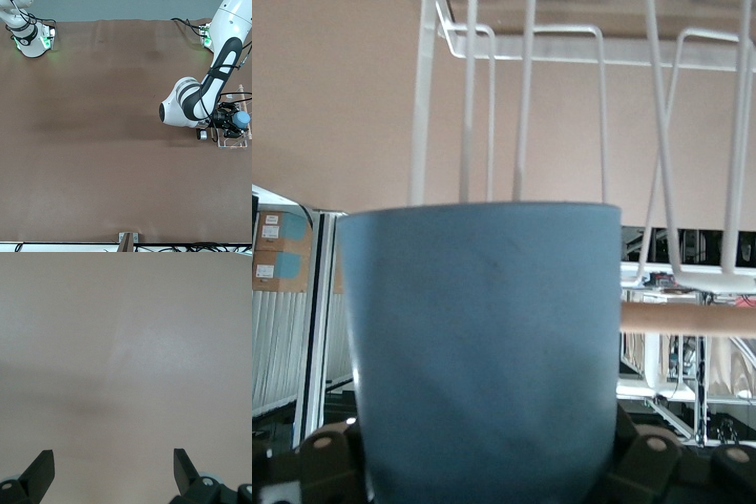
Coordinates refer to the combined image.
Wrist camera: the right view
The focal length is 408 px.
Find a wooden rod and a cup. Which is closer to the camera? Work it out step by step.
Wooden rod: pixel (737, 320), depth: about 17.1 cm
Cup: pixel (485, 346), depth: about 9.2 cm
Compare the depths: 9.2 < 17.1
Answer: cup
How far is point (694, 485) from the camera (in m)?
0.100
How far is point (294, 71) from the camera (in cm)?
31.5
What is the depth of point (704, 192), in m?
0.584
